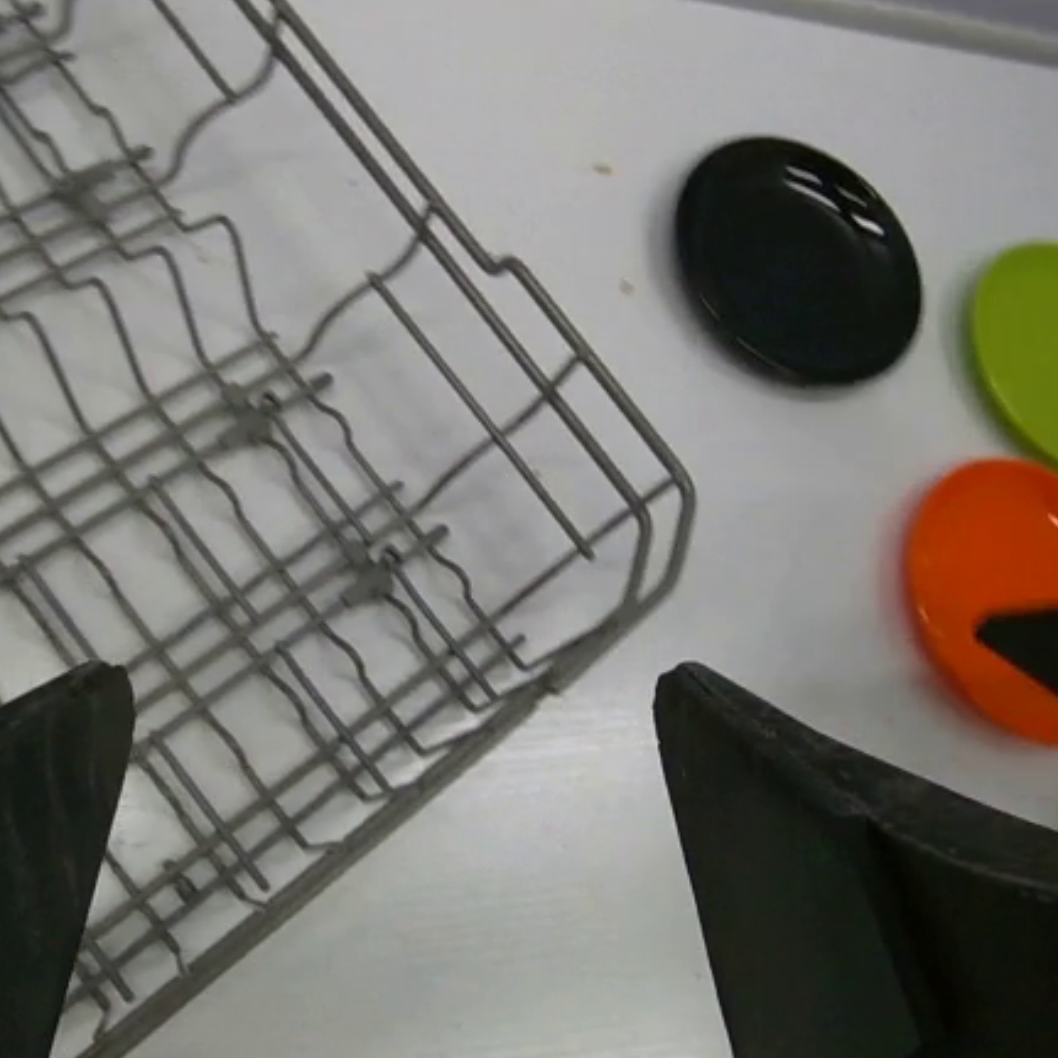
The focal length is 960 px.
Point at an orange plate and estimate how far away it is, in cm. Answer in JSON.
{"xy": [1002, 533], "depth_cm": 49.9}
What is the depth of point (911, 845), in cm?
7.6
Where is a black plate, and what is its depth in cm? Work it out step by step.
Position in the image: (801, 266)
Opposite edges: (699, 164), (895, 360)
Size in the image = √((895 - 699)² + (360 - 164)²) = 277 px
Physical size ≈ 14.6 cm
Distance from the camera = focal length × physical size / size in the image = 960 × 14.6 / 277 = 50.6 cm
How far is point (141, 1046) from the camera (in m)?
0.330
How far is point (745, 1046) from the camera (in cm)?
11.2
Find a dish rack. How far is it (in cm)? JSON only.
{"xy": [69, 325], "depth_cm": 39.6}
